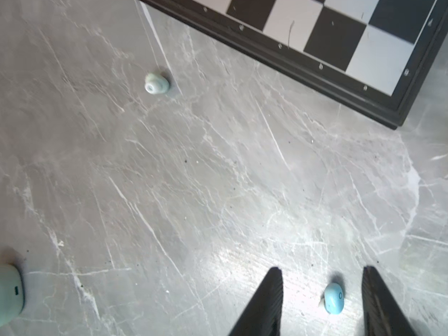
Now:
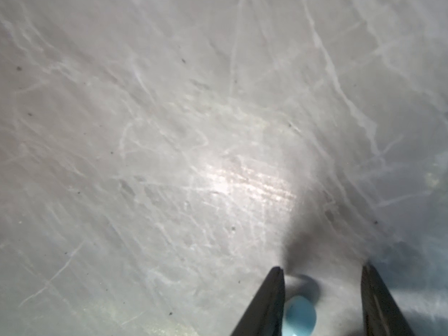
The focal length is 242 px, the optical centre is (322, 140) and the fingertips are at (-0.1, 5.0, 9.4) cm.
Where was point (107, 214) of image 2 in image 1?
[250, 257]
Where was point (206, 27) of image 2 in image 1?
[314, 179]
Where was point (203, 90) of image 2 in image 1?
[309, 201]
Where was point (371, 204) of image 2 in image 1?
[375, 252]
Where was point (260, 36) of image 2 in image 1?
[333, 183]
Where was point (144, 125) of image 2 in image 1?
[281, 214]
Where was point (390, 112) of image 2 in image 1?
[381, 213]
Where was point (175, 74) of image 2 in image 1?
[298, 194]
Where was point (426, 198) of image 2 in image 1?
[398, 250]
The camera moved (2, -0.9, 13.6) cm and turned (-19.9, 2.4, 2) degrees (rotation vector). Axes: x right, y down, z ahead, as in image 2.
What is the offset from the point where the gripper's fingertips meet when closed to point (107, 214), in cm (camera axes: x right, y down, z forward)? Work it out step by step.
Same point in image 1: (250, 257)
Lens distortion: small
Without the rotation = (250, 257) rotated by (19.9, -2.4, -2) degrees = (249, 168)
Parallax in x = 249 - 107 = 142 px
Pixels from centre = 249 - 322 = -73 px
Depth = (focal length * move right - pixels from centre * move ahead) / parallax = (242 * 2 - (-73) * 13.6) / 142 = (484 - (-992.8)) / 142 = 1476.8 / 142 = 10.4 cm
Right of the camera ~ -9.2 cm
Down from the camera ~ 3.0 cm
From the fingertips = (right, down, depth) - fingertips = (-9.2, 3.0, 10.4) - (-0.1, 5.0, 9.4) = (-9.1, -2.0, 1.0) cm
Between the fingers? no
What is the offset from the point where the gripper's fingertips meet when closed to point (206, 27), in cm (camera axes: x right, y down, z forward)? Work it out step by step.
Same point in image 1: (314, 179)
Lens distortion: small
Without the rotation = (314, 179) rotated by (19.9, -2.4, -2) degrees = (304, 95)
Parallax in x = 304 - 206 = 98 px
Pixels from centre = 304 - 322 = -18 px
Depth = (focal length * move right - pixels from centre * move ahead) / parallax = (242 * 2 - (-18) * 13.6) / 98 = (484 - (-244.8)) / 98 = 728.8 / 98 = 7.4 cm
Right of the camera ~ -3.6 cm
Down from the camera ~ -3.3 cm
From the fingertips = (right, down, depth) - fingertips = (-3.6, -3.3, 7.4) - (-0.1, 5.0, 9.4) = (-3.5, -8.3, -2.0) cm
Between the fingers? no
